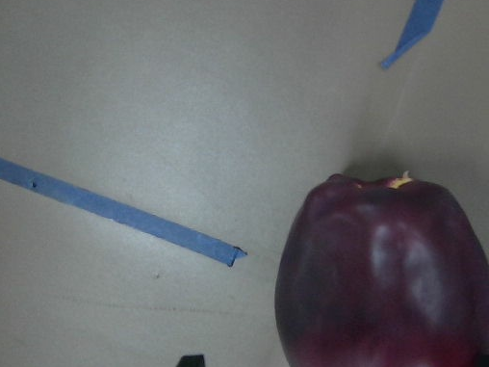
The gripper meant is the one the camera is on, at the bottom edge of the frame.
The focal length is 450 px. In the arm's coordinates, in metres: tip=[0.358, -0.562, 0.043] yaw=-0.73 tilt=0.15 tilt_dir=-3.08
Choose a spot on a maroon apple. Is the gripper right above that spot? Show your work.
Maroon apple: pixel (385, 299)
Spot straight below the gripper: (339, 362)
Error right in the image ≈ 0.015 m
Error up in the image ≈ 0.032 m
Image right, in the arm's axes = (cos(yaw), sin(yaw)) = (cos(-0.73), sin(-0.73)) = (0.745, -0.667)
Image up, in the arm's axes = (-sin(yaw), cos(yaw)) = (0.667, 0.745)
Move = error right × image right + error up × image up = 0.015 × (0.745, -0.667) + 0.032 × (0.667, 0.745) = (0.033, 0.014) m
Goal = tip + move = (0.358, -0.562) + (0.033, 0.014) = (0.391, -0.548) m
Distance to move = √(0.033² + 0.014²) = 0.036 m
Lined up (within 0.02 m)? 0.036 ≥ 0.02, so no
